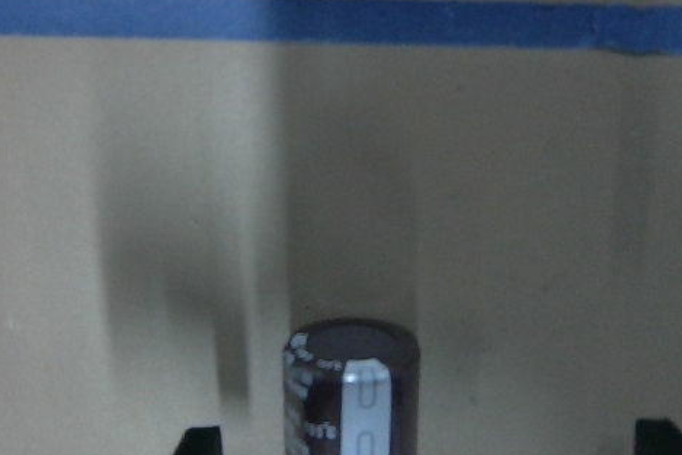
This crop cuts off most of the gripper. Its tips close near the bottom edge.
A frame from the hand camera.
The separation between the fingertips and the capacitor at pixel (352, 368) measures four centimetres.
